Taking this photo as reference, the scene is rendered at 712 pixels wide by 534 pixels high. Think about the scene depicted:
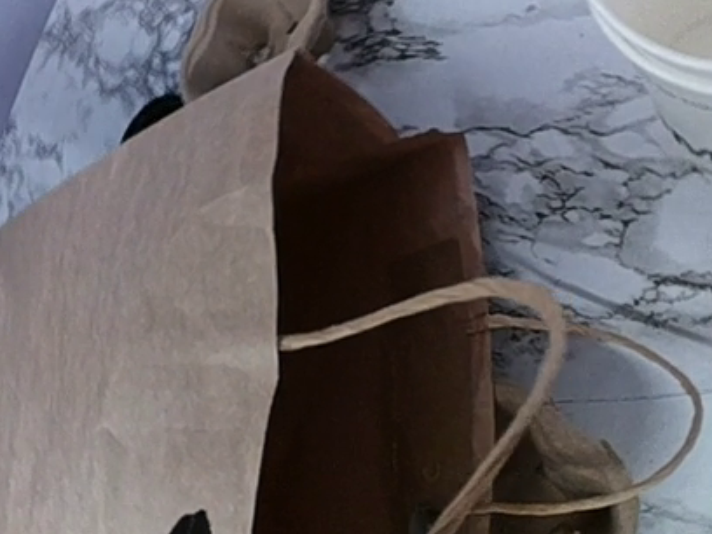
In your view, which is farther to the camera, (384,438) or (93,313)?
(384,438)

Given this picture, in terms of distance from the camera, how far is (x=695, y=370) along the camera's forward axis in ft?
0.74

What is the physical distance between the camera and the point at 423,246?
0.25 m

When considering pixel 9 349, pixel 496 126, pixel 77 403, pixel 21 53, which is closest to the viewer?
pixel 77 403

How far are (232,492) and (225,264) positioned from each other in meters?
0.06

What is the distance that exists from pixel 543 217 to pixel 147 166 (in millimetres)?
177

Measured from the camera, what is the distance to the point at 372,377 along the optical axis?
26.9 cm

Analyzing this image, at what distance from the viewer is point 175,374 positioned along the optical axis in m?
0.16

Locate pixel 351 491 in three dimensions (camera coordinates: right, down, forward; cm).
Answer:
(-0.1, 10.2, 26.2)

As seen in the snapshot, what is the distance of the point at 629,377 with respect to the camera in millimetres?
240

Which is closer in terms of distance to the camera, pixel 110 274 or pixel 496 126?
pixel 110 274

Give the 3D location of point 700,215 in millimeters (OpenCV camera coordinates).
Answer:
(150, -20, 232)

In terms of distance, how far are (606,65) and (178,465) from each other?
25.2 centimetres

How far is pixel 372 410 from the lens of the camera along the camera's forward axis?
0.874 ft

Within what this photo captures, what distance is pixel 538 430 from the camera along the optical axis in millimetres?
216

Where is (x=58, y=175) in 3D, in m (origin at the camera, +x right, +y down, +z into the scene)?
(-0.285, -0.086, 0.524)

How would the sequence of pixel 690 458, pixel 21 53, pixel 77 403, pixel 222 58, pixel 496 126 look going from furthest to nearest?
pixel 21 53, pixel 222 58, pixel 496 126, pixel 690 458, pixel 77 403

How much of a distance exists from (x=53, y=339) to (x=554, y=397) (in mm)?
216

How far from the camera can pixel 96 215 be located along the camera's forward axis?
22.2cm

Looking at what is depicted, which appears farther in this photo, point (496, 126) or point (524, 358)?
point (496, 126)

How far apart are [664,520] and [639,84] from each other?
7.66 inches

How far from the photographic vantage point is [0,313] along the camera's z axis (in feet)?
0.90

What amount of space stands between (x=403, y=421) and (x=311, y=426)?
5.3cm
